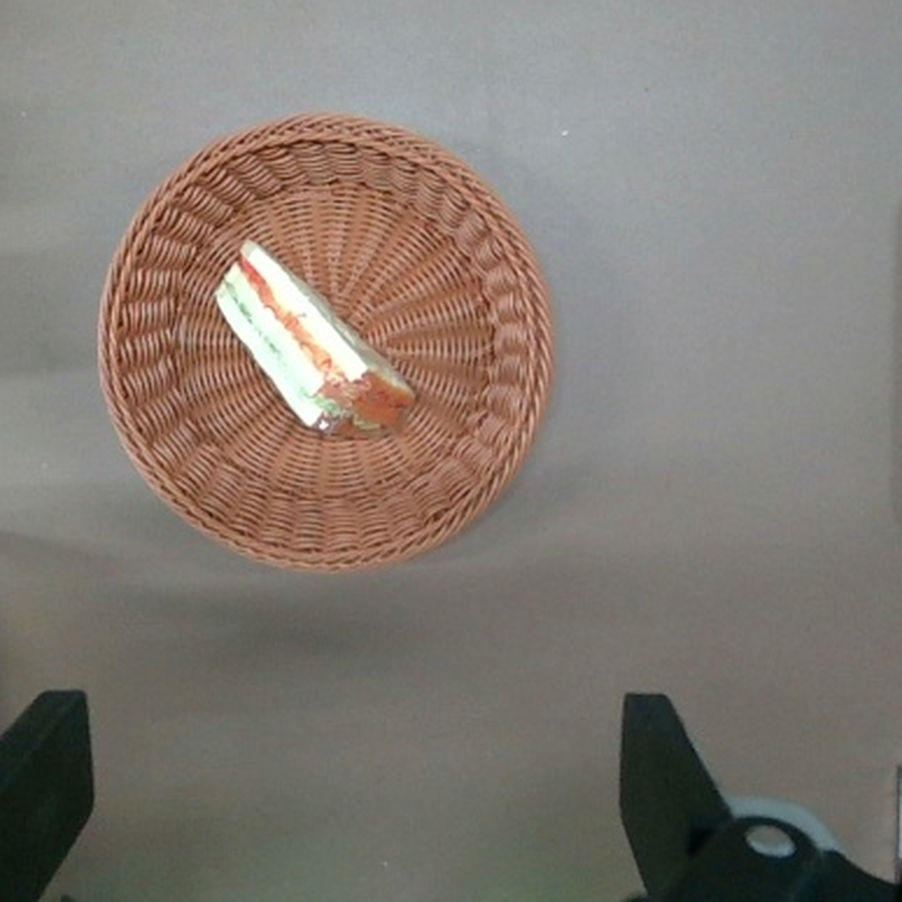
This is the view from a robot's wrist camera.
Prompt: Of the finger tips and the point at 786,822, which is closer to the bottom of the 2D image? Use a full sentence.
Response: The point at 786,822 is nearer the bottom of the 2D image than the finger tips.

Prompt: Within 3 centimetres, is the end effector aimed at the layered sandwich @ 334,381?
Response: no

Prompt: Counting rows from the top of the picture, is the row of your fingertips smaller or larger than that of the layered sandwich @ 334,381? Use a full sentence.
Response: The row number is larger for the fingertips.

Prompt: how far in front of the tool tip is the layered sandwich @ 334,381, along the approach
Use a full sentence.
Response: Projected onto the approach axis, the distance from the fingertips to the layered sandwich @ 334,381 comes to 14.2 inches.

